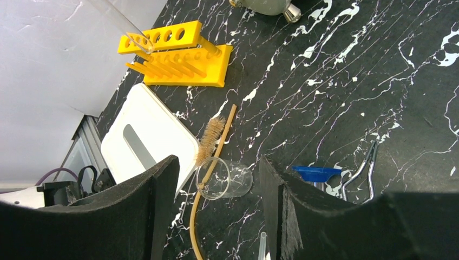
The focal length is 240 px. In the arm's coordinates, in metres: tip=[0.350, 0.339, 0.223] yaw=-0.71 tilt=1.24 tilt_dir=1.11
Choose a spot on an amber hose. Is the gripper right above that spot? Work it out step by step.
Amber hose: at (233, 108)
Going straight down, the gripper lands at: (311, 180)
Offset right in the picture ≈ -0.115 m
Offset up in the picture ≈ 0.128 m
Picture right, in the arm's axes = (cos(yaw), sin(yaw)) = (cos(-0.71), sin(-0.71)) = (0.758, -0.652)
Picture up, in the arm's axes = (-sin(yaw), cos(yaw)) = (0.652, 0.758)
Move = offset right * picture right + offset up * picture up = -0.115 * (0.758, -0.652) + 0.128 * (0.652, 0.758) = (-0.004, 0.172) m
Target = tip + move = (0.350, 0.339) + (-0.004, 0.172) = (0.346, 0.511) m
Distance to move = sqrt((-0.004)^2 + 0.172^2) = 0.172 m
Lined up (within 0.02 m)? 0.172 >= 0.02, so no
